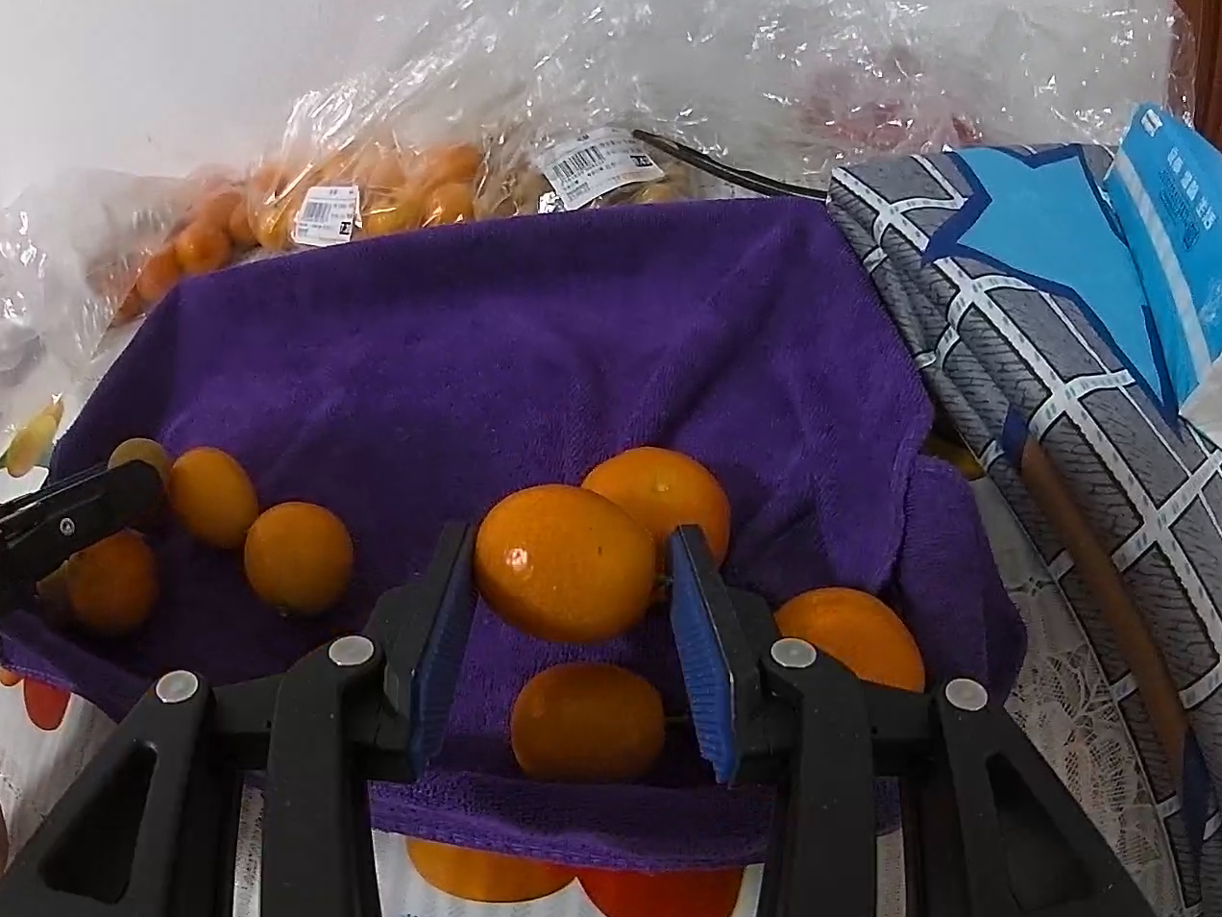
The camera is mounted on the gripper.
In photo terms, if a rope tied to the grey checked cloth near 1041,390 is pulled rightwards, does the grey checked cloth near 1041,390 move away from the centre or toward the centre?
away from the centre
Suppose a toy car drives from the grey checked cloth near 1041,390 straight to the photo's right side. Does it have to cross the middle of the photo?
no
